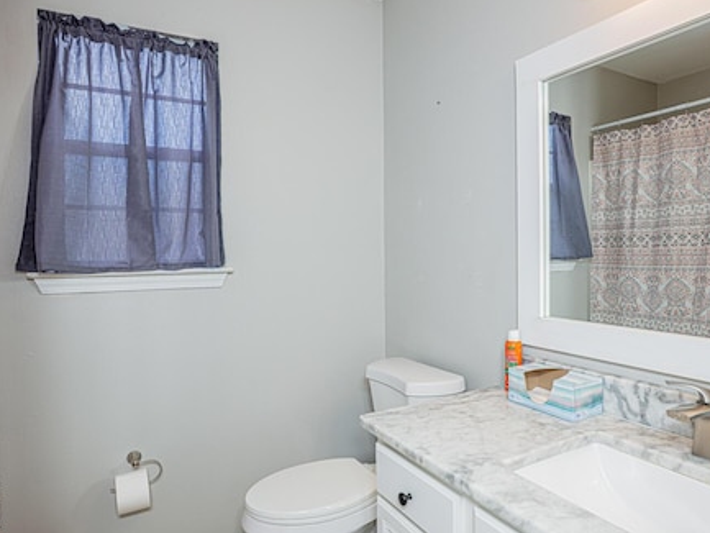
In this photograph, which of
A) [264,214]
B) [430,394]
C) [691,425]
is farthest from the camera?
[264,214]

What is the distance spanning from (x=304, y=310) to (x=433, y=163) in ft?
2.81

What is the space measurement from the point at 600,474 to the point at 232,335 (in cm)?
144

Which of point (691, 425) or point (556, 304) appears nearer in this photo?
point (691, 425)

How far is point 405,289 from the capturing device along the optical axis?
2.16 meters

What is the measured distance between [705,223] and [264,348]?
1641mm

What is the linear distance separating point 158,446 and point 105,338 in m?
0.46

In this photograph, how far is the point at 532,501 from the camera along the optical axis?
832mm

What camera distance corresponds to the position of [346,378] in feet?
7.39

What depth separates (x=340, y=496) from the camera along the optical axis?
5.19ft

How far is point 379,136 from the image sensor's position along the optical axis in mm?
2315

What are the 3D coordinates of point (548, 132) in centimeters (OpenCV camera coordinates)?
(60, -41, 142)

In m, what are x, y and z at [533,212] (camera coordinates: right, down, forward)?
(0.56, -0.17, 1.45)

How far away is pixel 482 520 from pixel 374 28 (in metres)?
2.15

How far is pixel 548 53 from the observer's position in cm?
138

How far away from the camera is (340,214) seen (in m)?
2.23

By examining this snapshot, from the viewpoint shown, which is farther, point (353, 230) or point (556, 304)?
point (353, 230)

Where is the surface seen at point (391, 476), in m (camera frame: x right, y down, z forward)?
(0.09, 0.53, 1.20)

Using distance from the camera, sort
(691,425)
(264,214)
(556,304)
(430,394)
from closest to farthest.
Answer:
1. (691,425)
2. (556,304)
3. (430,394)
4. (264,214)

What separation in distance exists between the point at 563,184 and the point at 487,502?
939 mm

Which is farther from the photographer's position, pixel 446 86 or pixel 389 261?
pixel 389 261

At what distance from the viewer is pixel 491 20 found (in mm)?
1622

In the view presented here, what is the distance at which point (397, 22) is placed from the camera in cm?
218
